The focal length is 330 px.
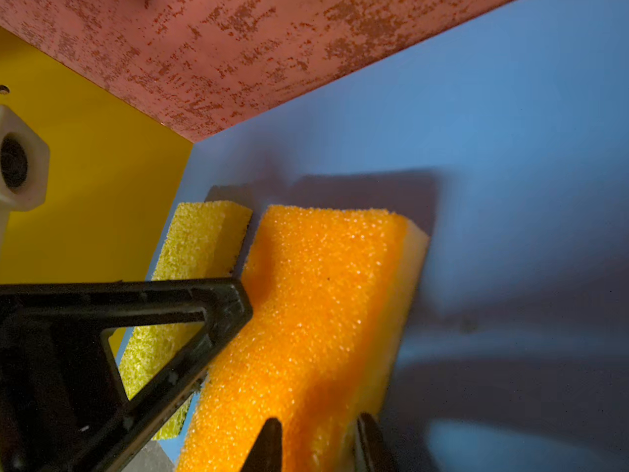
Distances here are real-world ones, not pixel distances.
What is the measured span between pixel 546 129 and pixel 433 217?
0.04 m

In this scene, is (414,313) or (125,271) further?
(125,271)

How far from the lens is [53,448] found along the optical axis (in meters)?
0.09

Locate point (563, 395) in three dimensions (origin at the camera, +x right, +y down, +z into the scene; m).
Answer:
(0.056, 0.034, 0.074)

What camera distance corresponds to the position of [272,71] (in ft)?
1.03

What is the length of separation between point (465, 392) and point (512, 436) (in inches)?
0.52

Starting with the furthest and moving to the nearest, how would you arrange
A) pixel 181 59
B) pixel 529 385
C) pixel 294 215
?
pixel 181 59
pixel 294 215
pixel 529 385

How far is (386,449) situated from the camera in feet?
0.25

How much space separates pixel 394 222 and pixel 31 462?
0.12 m

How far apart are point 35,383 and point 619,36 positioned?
18.1cm

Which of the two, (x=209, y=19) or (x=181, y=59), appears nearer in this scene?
(x=209, y=19)

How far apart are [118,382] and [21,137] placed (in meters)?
0.10

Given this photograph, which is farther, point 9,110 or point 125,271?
point 125,271

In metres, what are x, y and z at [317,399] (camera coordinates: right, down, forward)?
(0.001, 0.046, 0.099)

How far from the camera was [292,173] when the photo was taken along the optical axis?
0.18 m

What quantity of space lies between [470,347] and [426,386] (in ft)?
0.05

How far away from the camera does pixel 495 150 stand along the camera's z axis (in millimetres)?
106

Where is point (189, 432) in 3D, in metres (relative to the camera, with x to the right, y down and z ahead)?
(-0.054, 0.079, 0.140)

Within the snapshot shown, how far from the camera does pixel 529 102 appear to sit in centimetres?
10.4

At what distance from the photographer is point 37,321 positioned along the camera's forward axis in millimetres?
94

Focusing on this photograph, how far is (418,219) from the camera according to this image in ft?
0.38

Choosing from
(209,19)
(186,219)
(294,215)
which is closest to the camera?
(294,215)

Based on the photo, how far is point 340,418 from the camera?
0.09 meters
